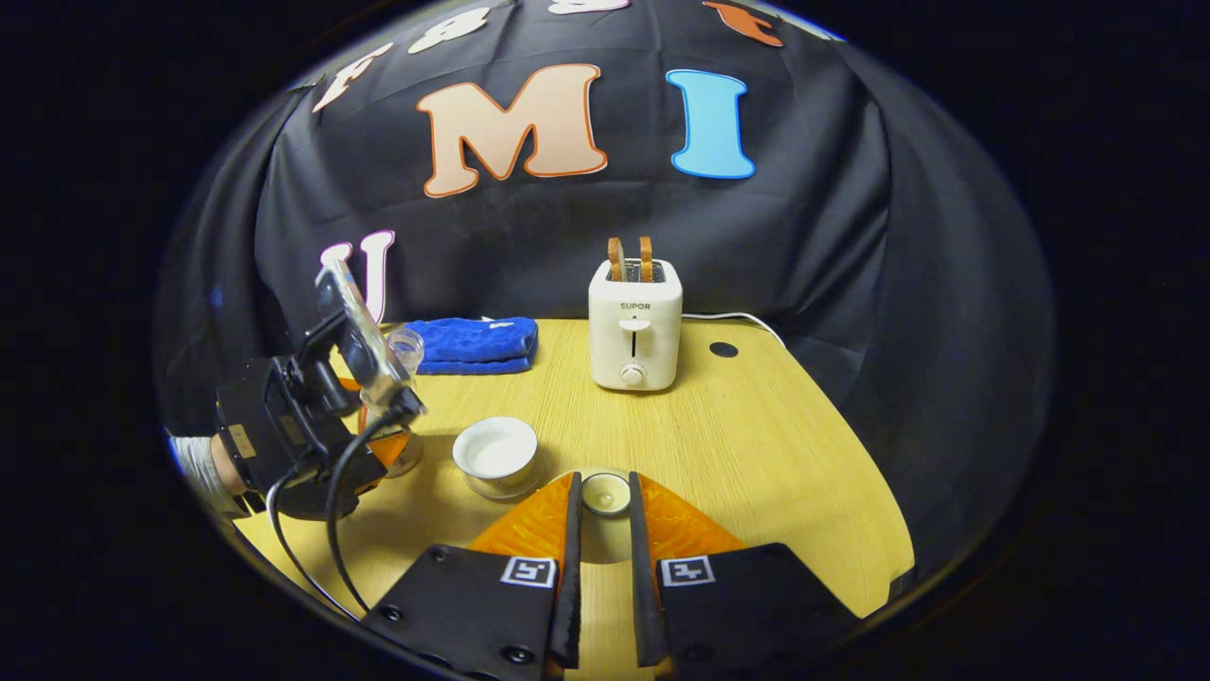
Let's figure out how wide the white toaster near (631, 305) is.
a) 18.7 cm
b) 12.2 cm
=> b
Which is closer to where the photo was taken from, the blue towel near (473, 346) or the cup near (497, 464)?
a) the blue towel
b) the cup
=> b
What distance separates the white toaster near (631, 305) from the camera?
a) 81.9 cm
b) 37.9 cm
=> b
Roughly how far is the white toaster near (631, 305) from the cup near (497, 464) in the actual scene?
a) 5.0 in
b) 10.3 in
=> b
